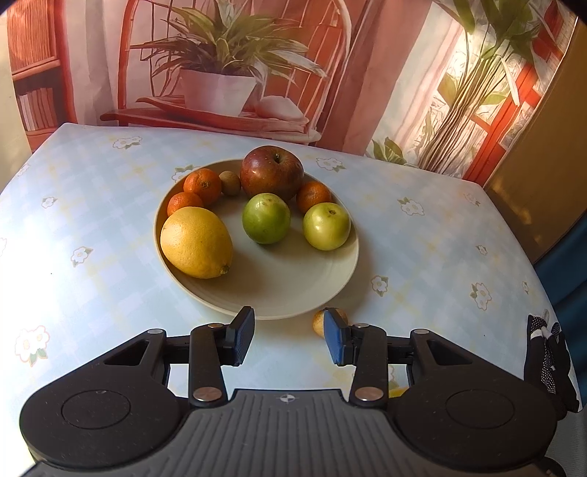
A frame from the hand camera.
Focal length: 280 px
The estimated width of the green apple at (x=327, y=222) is 1.8 in.
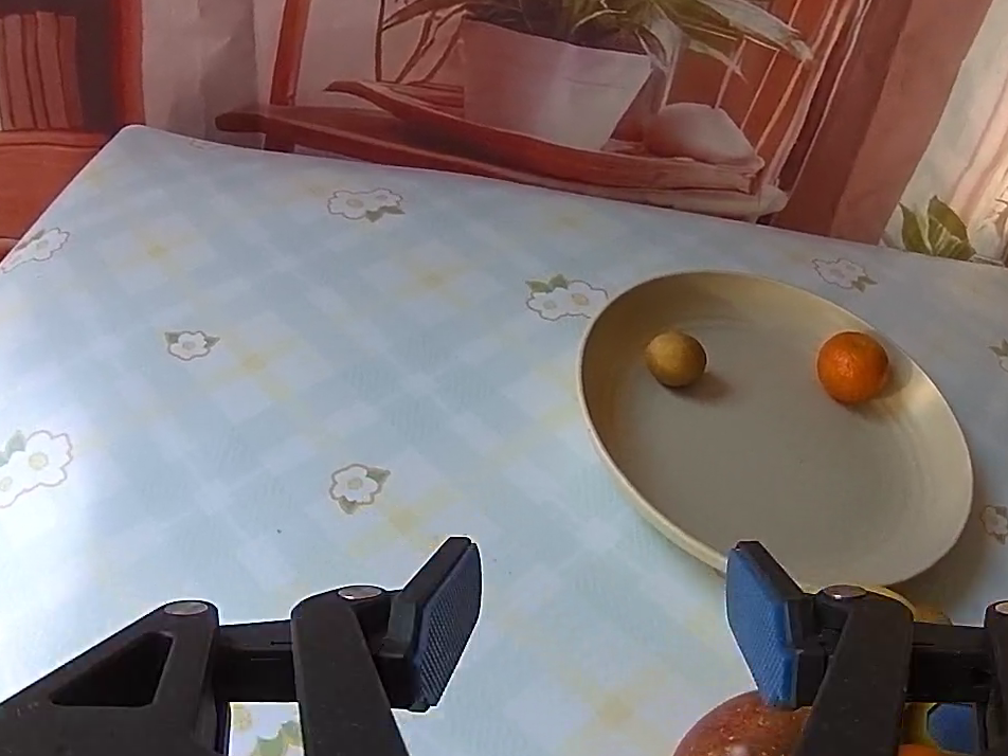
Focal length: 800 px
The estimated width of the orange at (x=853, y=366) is 1.5 in.
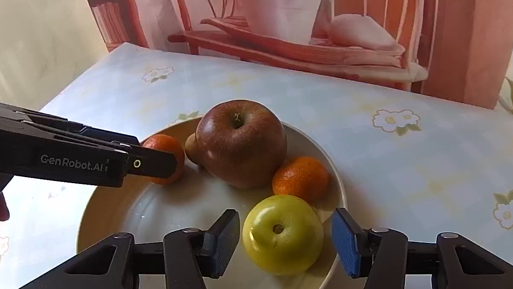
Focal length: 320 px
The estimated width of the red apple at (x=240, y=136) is 2.5 in.
